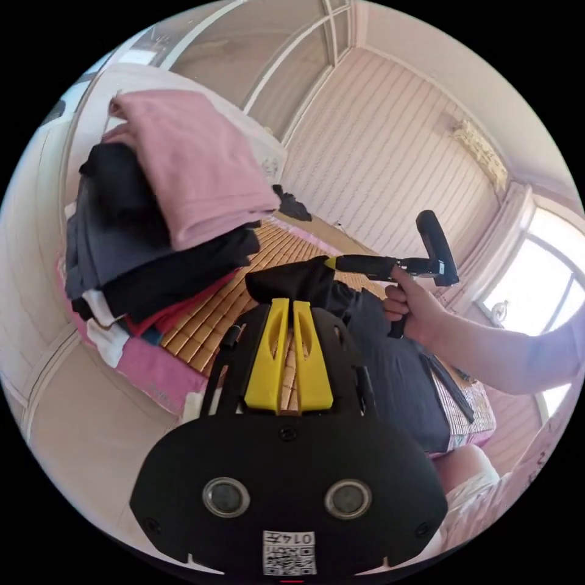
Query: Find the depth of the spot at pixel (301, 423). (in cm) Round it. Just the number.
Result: 5
